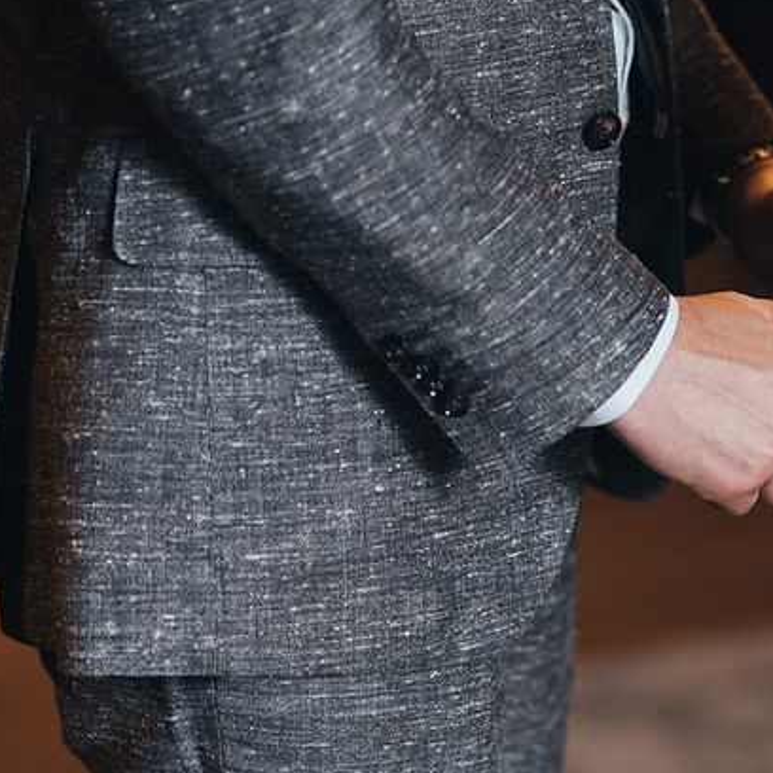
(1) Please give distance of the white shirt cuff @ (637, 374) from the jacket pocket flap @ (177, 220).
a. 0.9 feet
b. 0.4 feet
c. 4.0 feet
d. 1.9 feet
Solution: a. 0.9 feet
